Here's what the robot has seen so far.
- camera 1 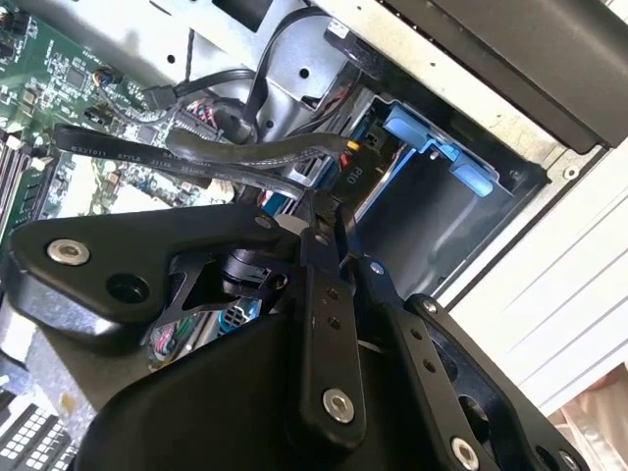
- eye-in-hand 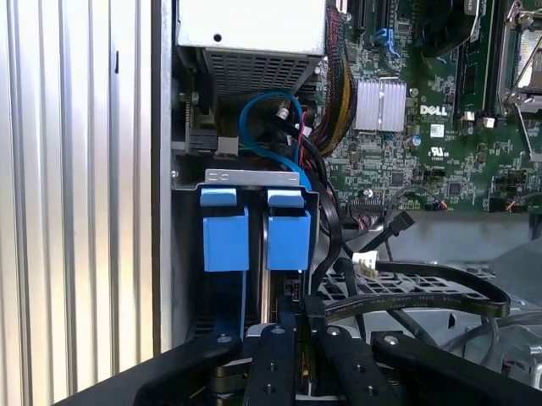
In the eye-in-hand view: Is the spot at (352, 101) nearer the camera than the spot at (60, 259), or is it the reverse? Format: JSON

{"answer": "spot at (352, 101)"}

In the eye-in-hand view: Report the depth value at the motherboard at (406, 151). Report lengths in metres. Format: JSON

{"answer_m": 0.302}

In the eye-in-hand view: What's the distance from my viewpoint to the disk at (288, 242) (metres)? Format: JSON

{"answer_m": 0.160}

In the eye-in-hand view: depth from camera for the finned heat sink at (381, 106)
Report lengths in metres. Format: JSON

{"answer_m": 0.288}

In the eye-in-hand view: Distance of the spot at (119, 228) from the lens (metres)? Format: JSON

{"answer_m": 0.307}

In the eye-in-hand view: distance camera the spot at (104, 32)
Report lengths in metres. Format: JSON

{"answer_m": 0.287}

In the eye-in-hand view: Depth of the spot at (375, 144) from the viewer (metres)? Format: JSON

{"answer_m": 0.298}

